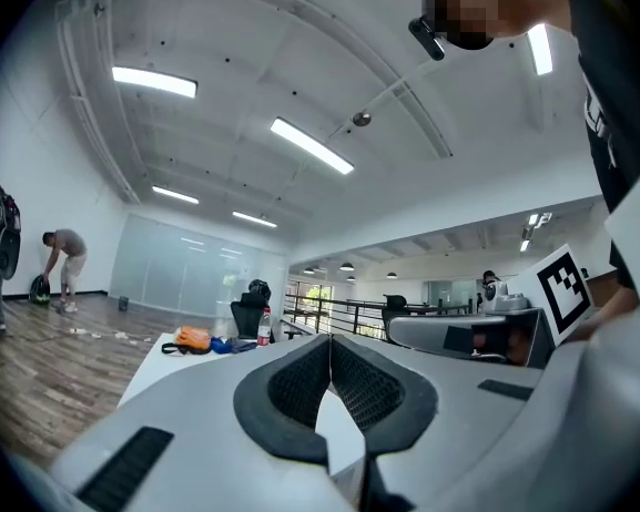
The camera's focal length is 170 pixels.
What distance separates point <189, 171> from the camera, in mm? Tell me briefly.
From the lens, point <189, 171> is about 3726 mm away.
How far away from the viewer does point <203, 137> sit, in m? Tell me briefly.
From the lens, point <203, 137> is about 2.794 m away.
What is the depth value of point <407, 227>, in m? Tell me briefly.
Relative to the camera, point <407, 227> sits at a depth of 2.646 m.
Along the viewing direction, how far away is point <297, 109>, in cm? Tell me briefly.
Seen from the camera, point <297, 109> lies at a depth of 220.0 cm.
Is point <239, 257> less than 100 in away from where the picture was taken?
no
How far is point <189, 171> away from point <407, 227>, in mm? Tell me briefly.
The real-world distance between point <189, 171> and point <407, 227> is approximately 5609 mm.
